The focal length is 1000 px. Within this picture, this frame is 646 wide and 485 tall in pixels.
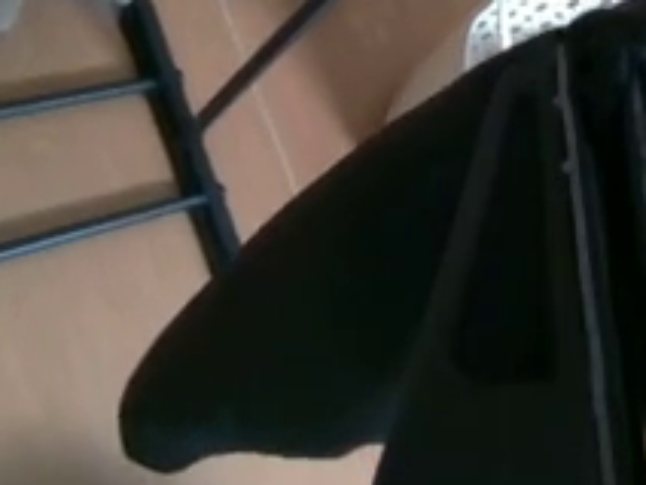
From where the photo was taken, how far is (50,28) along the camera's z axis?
53.10 inches

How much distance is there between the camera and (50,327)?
4.041 feet

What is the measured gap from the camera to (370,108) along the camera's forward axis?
153.4 cm

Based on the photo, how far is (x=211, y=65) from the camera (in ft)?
4.688

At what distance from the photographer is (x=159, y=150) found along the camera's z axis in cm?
135.9

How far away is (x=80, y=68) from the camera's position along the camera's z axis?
135.1 centimetres

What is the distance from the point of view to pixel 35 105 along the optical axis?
1.296 m

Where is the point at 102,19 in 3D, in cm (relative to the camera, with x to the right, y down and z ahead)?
(-28.8, -30.0, 138.6)

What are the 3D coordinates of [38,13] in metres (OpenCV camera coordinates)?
(-0.359, -0.298, 1.348)

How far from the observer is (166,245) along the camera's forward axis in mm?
1325

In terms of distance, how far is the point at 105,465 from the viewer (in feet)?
3.945
